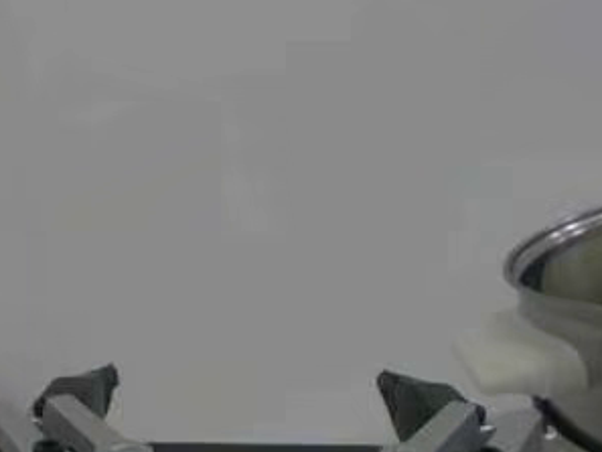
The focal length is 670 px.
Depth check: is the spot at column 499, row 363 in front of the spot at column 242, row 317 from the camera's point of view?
Yes
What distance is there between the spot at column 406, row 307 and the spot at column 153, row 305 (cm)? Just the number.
24.2
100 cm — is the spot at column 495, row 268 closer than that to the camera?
Yes
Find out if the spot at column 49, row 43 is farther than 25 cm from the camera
Yes
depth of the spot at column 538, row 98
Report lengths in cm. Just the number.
64.8
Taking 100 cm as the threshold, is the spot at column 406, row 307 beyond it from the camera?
No
